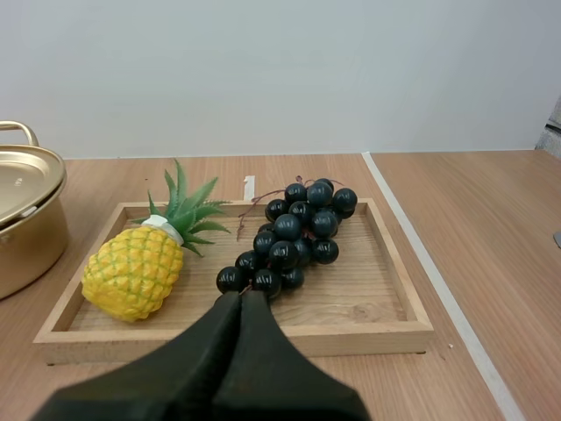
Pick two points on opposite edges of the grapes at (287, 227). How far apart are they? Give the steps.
Actual span ≈ 2.2 cm
Endpoints: (273, 227), (301, 227)
Span in pixels = 301 - 273 = 28 px
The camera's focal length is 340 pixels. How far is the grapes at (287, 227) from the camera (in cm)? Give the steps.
Distance from the camera = focal length · actual span / span in pixels = 340 · 2.2 / 28 = 26.7 cm
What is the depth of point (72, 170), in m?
0.449
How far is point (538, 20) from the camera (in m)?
0.404
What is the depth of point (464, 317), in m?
0.262
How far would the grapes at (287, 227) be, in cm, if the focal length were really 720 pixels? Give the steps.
Distance from the camera = focal length · actual span / span in pixels = 720 · 2.2 / 28 = 56.6 cm
